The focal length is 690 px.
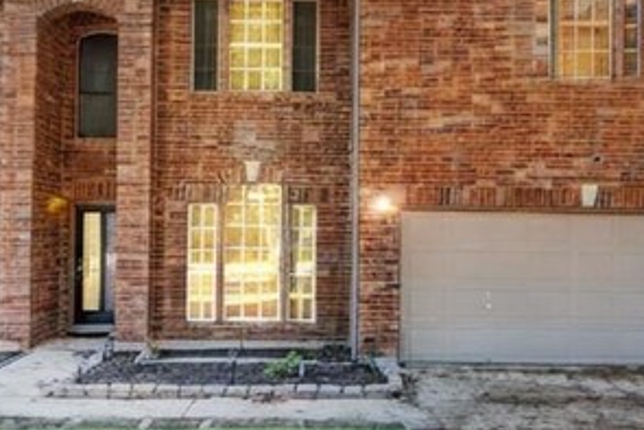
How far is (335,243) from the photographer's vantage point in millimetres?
11928

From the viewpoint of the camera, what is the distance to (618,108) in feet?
34.5

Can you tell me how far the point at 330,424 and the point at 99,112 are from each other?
25.9 feet

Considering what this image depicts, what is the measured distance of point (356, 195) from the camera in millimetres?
10431

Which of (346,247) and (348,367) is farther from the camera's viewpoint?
(346,247)

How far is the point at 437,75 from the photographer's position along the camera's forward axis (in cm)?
1043

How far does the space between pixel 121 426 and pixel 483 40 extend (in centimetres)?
742

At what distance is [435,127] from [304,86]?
268cm

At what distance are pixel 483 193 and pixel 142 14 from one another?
6.20 m

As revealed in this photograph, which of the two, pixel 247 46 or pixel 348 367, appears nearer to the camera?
pixel 348 367

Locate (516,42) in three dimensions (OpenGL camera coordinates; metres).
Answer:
(2.91, 2.60, -10.50)

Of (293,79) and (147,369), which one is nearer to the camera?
(147,369)

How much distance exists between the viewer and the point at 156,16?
458 inches

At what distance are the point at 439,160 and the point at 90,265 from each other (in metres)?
6.80

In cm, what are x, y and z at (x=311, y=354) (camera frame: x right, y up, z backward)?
(-19, -218, -1075)

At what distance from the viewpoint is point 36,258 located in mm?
11309

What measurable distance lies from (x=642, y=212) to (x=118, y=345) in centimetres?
846

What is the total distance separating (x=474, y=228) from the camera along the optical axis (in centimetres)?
1065

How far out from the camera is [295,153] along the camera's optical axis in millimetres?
11821

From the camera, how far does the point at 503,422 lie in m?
7.61

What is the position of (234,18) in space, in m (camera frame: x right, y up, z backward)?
(-1.53, 3.40, -11.89)
